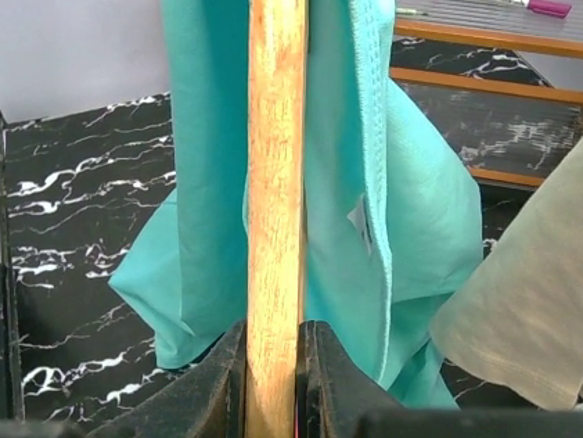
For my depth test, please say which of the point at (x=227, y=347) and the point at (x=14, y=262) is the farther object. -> The point at (x=14, y=262) sits farther back.
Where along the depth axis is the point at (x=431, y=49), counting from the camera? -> 80.9 centimetres from the camera.
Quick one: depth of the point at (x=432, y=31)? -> 53.9 centimetres or so.
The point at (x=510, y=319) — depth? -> 28.5 centimetres, roughly.
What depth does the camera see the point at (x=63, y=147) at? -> Its depth is about 68.6 centimetres.
